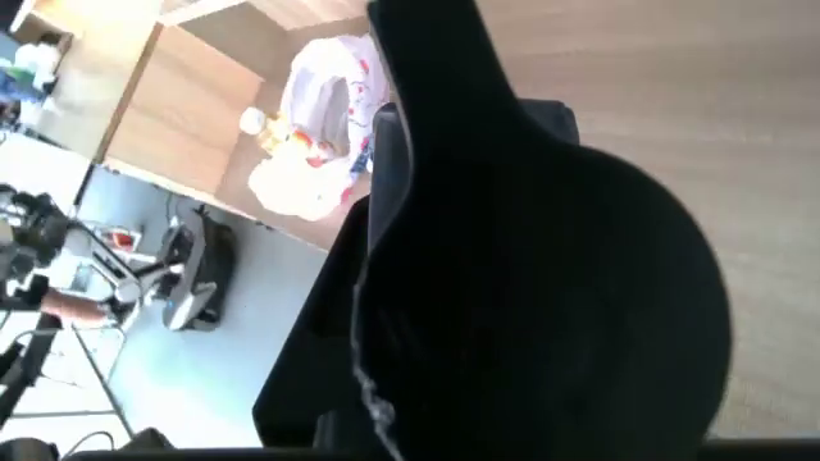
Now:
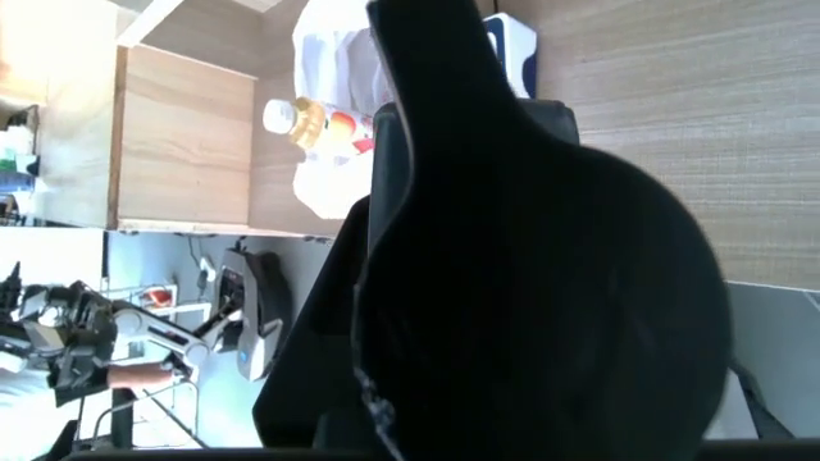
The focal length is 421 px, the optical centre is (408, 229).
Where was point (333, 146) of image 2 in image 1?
[291, 156]
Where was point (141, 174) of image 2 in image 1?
[139, 126]
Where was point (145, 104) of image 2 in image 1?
[162, 73]
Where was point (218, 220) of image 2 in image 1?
[191, 185]
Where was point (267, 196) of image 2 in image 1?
[237, 178]
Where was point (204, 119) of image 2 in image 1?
[207, 99]
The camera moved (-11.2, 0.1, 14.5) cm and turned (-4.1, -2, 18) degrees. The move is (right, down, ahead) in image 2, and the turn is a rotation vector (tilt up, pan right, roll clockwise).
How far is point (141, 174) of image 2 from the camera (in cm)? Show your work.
Same point in image 1: (139, 126)
Lens distortion: small
Without the rotation = (139, 126) rotated by (4.1, 2, -18) degrees = (133, 183)
Shift in y = 183 - 174 = 9 px, too small to triangulate
Depth ≈ 78.4 cm
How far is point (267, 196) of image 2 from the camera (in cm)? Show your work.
Same point in image 1: (237, 178)
Lens distortion: small
Without the rotation = (237, 178) rotated by (4.1, 2, -18) degrees = (241, 202)
Shift in x = 241 - 267 = -26 px
Pixels from centre = 241 - 408 = -167 px
Depth = (focal length * move right - pixels from centre * move ahead) / shift = (421 * (-11.2) - (-167) * 14.5) / (-26) = (-4715.2 - (-2421.5)) / (-26) = -2293.7 / (-26) = 88.2 cm
